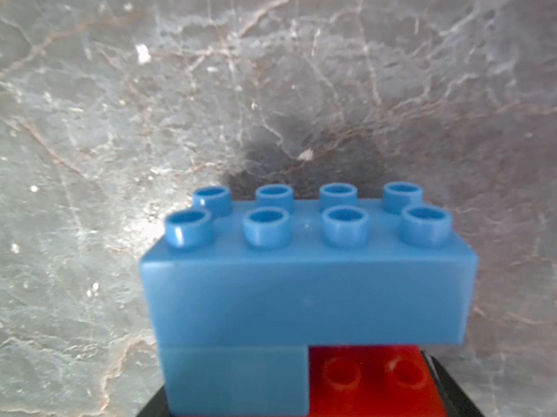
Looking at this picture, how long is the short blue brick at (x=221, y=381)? roughly 1.2 inches
